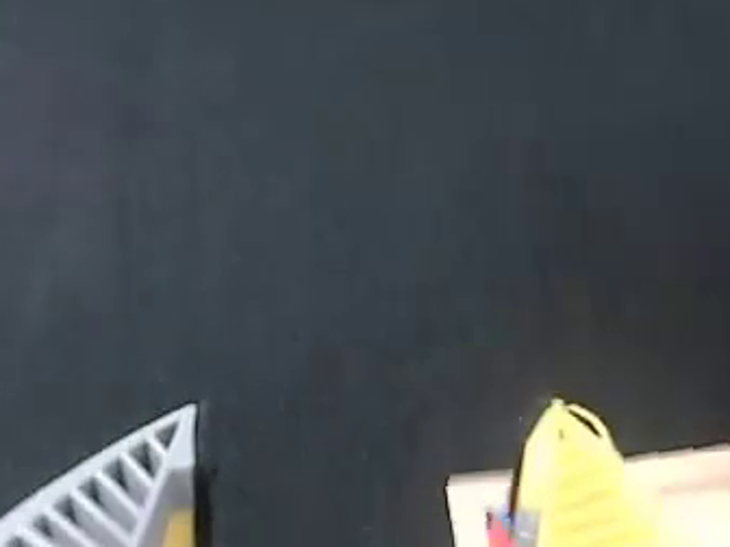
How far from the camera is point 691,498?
0.329m

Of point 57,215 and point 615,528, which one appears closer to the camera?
point 615,528

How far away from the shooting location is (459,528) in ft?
1.065

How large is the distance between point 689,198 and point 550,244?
4.9 cm

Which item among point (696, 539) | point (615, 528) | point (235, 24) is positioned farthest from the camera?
point (235, 24)

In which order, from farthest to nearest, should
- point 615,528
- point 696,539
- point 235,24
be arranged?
point 235,24 > point 696,539 > point 615,528

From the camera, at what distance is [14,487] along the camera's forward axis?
13.04 inches

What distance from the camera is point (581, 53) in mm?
367

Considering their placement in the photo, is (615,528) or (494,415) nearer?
(615,528)

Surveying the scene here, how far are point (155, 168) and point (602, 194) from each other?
0.159 meters

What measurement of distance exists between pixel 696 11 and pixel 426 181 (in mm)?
114

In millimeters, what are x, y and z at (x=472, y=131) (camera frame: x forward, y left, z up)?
(361, -38, 51)

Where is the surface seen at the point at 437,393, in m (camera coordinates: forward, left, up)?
(0.339, -0.024, -0.041)

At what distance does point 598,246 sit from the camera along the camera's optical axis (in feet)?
1.150

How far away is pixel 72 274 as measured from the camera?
349 mm

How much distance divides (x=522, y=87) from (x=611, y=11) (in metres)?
0.043

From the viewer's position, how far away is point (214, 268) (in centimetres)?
35.0

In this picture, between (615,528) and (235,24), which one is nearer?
(615,528)

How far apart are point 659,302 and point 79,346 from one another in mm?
200

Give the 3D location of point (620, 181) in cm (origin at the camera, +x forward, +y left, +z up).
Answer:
(35.6, -8.8, 3.2)

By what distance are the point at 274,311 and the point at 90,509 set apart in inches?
9.59

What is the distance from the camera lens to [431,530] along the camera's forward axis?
32.9 centimetres

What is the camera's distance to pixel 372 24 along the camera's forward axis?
371 millimetres
